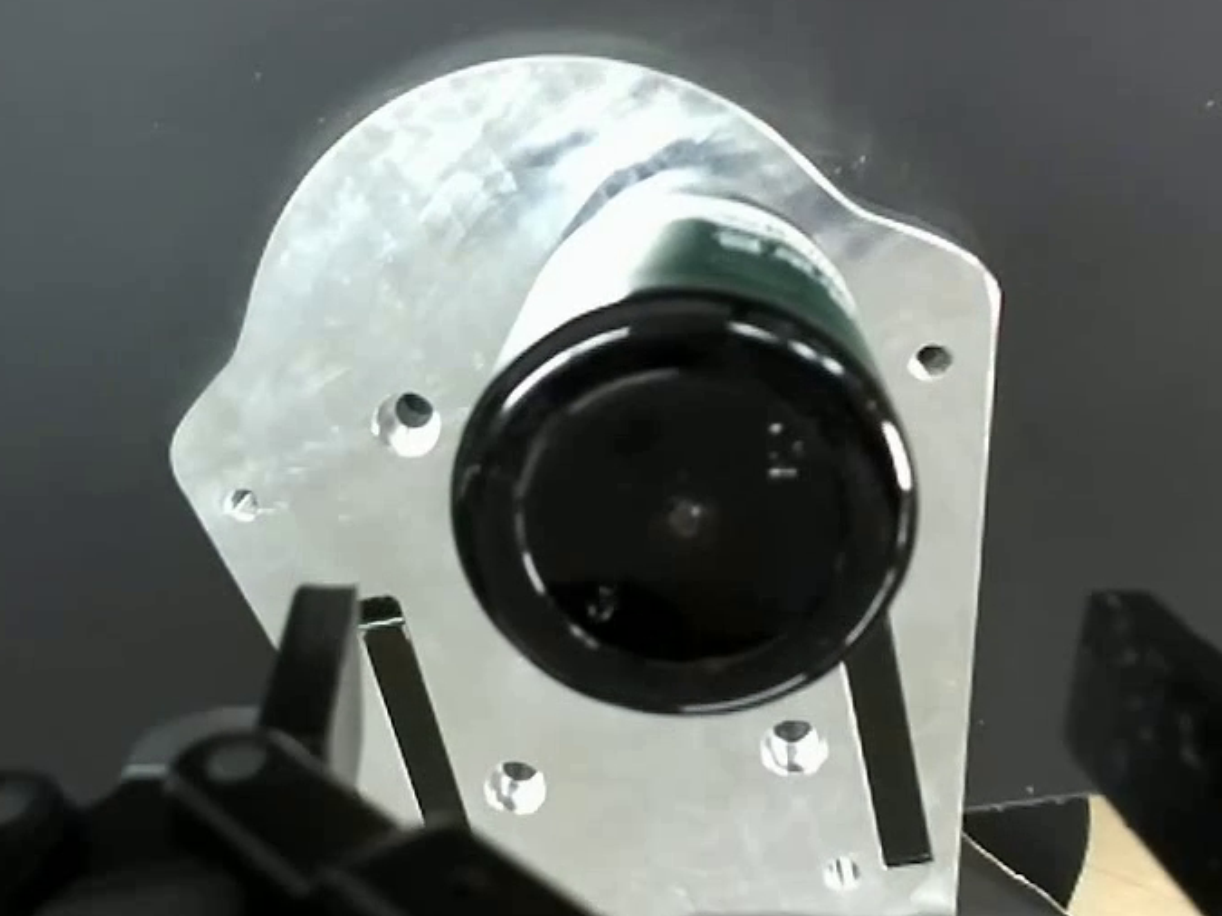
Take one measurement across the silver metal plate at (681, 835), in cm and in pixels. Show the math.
Physical size ~ 18.4 cm
Edges: (173, 463), (980, 522)
Size in pixels = sqrt((980 - 173)**2 + (522 - 463)**2) = 809 px
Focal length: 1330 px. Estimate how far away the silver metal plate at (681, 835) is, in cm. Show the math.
Depth = focal length * physical size / size in pixels = 1330 * 18.4 / 809 = 30.2 cm
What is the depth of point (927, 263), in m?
0.272
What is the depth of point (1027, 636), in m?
0.320
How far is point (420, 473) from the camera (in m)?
0.306
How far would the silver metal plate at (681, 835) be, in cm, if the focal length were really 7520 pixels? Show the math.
Depth = focal length * physical size / size in pixels = 7520 * 18.4 / 809 = 171.0 cm
